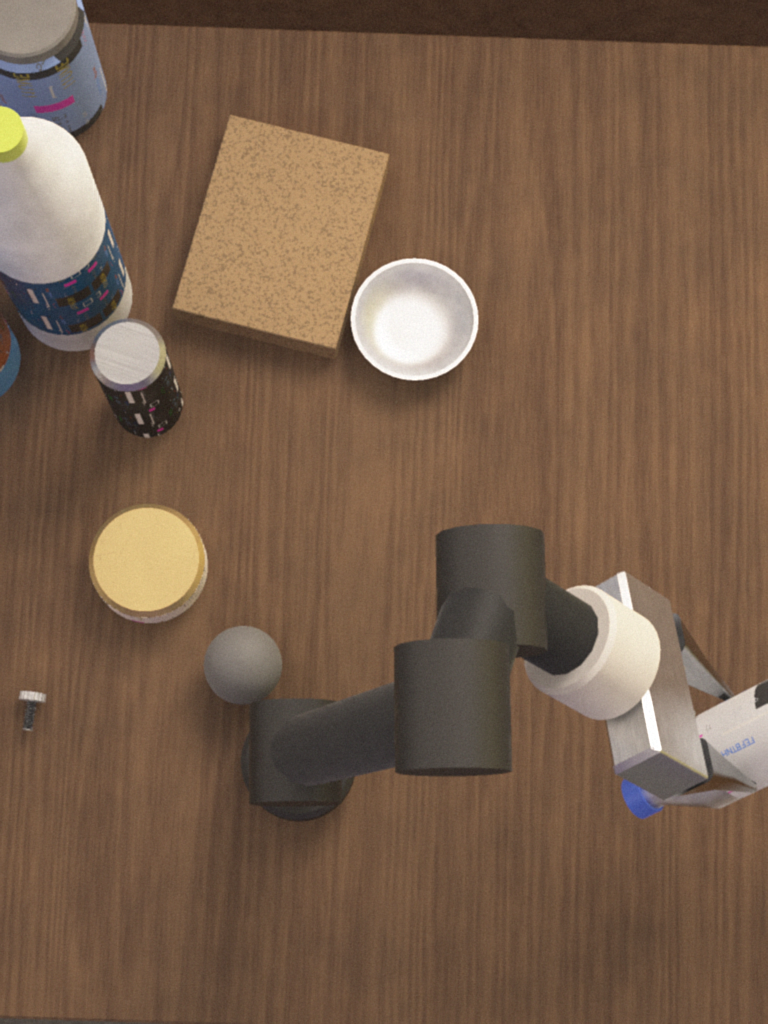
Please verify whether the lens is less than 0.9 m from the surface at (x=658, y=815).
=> no
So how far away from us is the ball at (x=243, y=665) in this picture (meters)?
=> 1.32 m
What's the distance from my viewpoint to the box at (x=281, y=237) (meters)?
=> 1.42 m
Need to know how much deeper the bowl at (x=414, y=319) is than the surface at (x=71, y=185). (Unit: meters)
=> 0.24 m
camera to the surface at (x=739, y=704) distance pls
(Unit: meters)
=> 1.21 m
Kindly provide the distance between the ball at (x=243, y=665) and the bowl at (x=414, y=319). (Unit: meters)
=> 0.31 m
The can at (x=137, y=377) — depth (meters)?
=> 1.28 m
